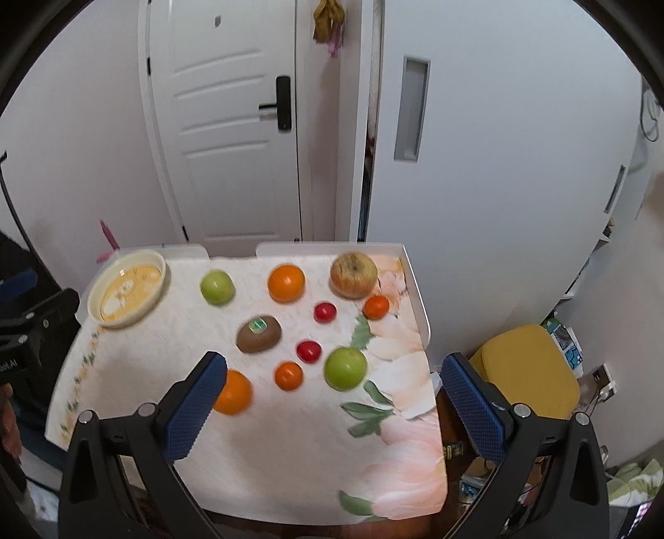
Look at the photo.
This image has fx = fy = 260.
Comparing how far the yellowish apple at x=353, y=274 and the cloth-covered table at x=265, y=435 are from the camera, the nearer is the cloth-covered table.
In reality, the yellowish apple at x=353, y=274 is 3 in wide.
